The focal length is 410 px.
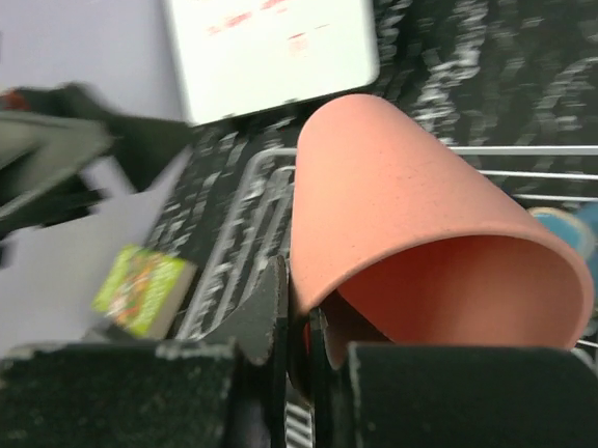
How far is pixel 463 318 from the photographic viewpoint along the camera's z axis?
0.492ft

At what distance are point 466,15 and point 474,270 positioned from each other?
55.7 centimetres

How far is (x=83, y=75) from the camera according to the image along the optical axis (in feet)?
2.309

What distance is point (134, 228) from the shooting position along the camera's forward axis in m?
0.806

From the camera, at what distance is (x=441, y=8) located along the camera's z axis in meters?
0.609

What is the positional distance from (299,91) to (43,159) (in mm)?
500

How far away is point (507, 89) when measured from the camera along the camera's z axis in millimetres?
489

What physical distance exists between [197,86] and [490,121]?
21.28 inches

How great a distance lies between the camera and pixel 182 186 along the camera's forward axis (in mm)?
808

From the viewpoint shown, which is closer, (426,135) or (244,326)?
(244,326)

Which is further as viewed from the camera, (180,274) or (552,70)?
(180,274)

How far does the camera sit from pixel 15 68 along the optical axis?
63.0cm

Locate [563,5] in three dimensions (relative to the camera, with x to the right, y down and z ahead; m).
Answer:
(0.330, -0.273, 0.493)

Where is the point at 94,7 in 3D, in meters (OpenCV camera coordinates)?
(-0.354, -0.376, 0.699)

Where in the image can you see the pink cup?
(415, 204)

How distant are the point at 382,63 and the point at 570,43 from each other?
25.4 cm

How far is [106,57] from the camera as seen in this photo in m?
0.726

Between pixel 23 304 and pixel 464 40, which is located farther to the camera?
pixel 23 304
